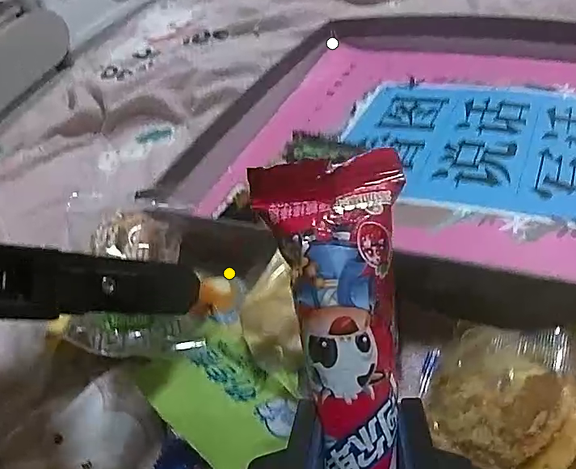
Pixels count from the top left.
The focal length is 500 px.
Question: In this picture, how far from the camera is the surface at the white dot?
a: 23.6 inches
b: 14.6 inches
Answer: b: 14.6 inches

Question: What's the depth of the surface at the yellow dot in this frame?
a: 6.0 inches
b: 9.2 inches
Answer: b: 9.2 inches

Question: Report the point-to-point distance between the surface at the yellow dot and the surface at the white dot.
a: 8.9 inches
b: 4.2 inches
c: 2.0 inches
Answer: a: 8.9 inches

